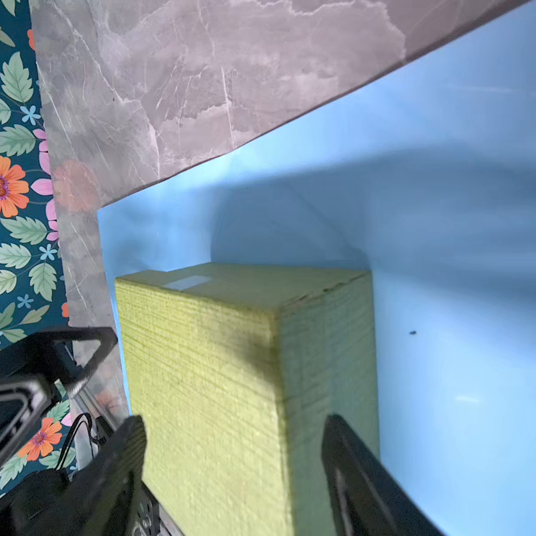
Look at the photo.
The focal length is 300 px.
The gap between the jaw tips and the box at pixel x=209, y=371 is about 2.8 cm.
